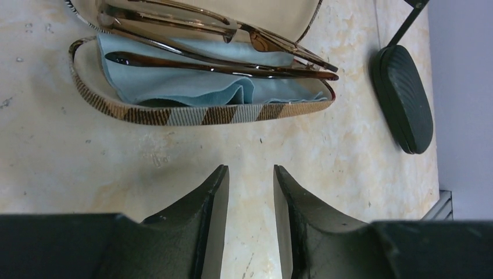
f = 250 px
the blue cloth @ column 199, row 88 left/right from fingers: 2.2 cm left
